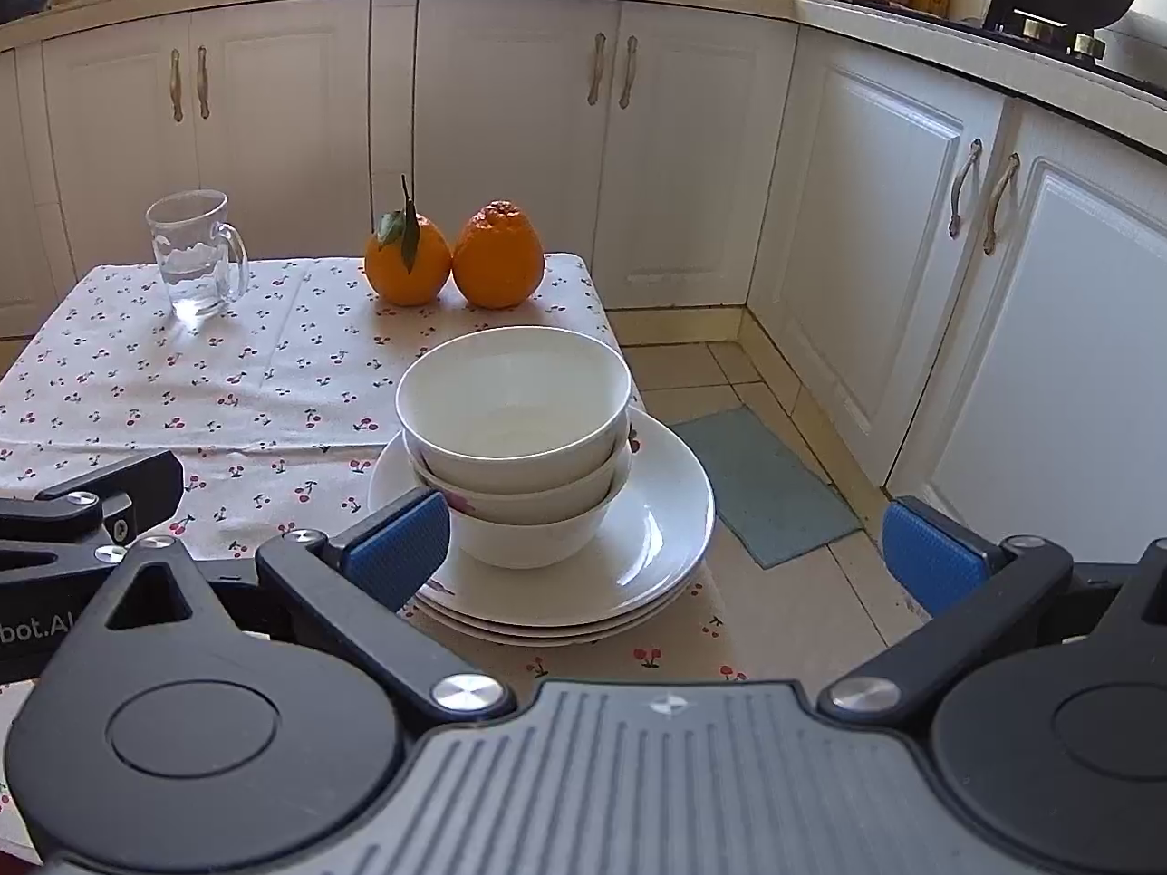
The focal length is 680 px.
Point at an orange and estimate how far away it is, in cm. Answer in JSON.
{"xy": [497, 249], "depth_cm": 54.8}
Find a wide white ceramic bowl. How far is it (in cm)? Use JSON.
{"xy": [512, 408], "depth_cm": 33.0}
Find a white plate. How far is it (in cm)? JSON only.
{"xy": [653, 535], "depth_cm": 35.9}
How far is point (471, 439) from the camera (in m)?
0.312
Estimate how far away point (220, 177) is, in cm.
108.5
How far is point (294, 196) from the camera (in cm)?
115.6
